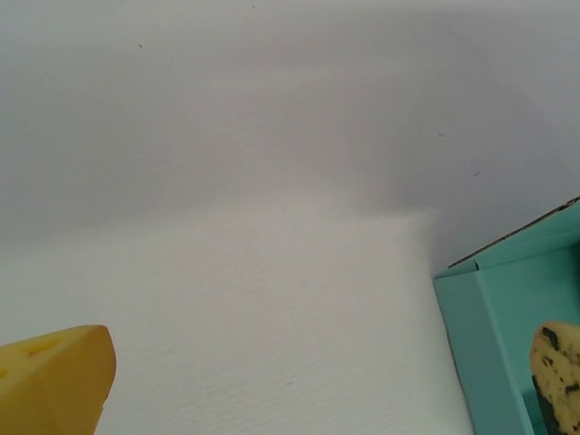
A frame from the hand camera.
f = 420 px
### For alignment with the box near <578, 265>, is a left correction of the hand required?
Nope

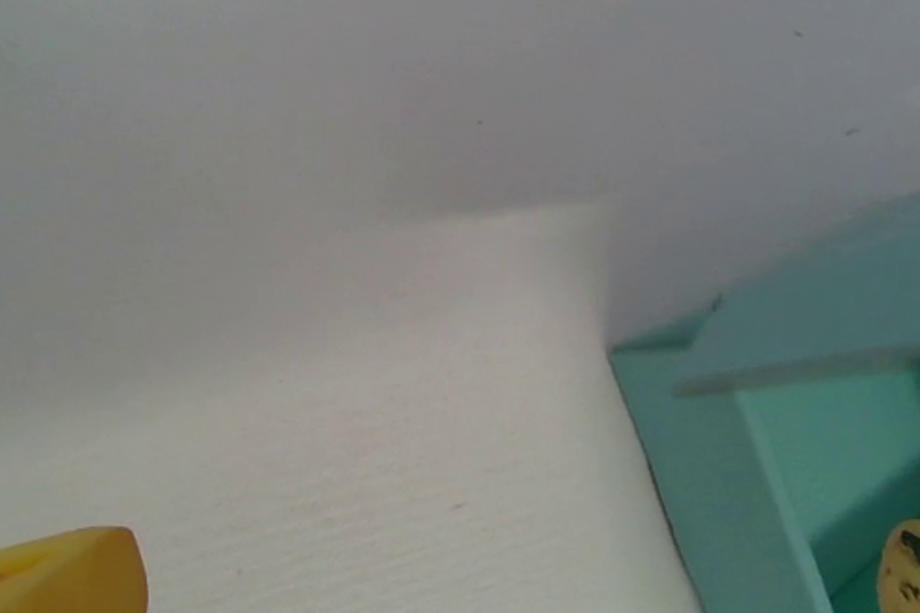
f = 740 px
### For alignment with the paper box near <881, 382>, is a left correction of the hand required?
Nope

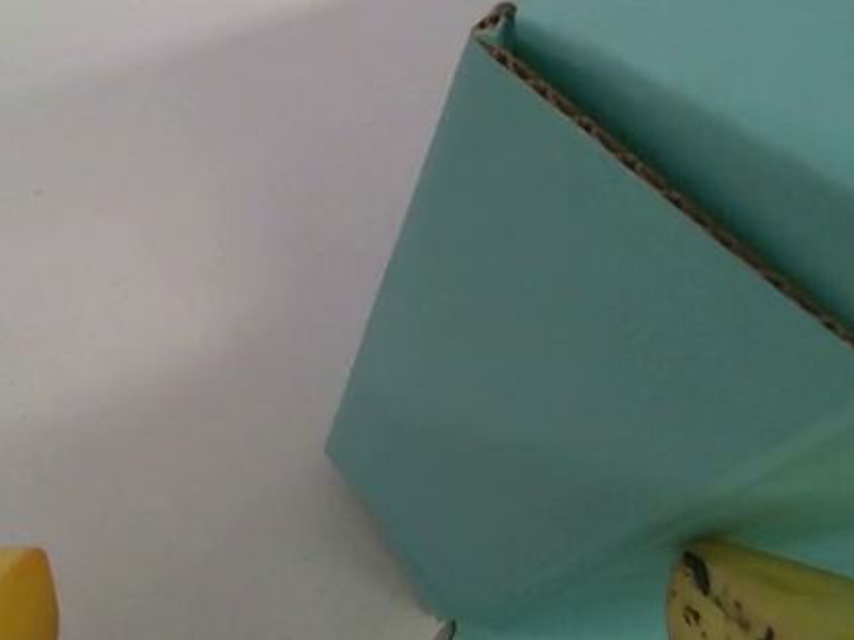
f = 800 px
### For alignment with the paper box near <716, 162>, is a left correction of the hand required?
Nope

